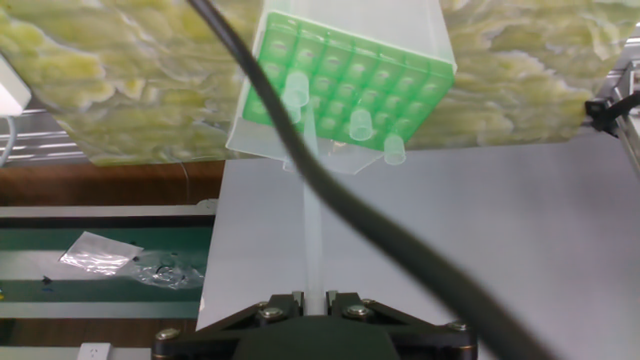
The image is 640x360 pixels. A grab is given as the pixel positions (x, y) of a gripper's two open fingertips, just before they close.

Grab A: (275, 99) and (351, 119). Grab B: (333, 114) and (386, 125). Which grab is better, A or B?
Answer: B

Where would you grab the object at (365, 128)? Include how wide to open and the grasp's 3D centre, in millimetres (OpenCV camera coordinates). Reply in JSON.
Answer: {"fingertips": [[336, 114], [383, 127]], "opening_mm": 35, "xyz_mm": [25, -37, 307]}

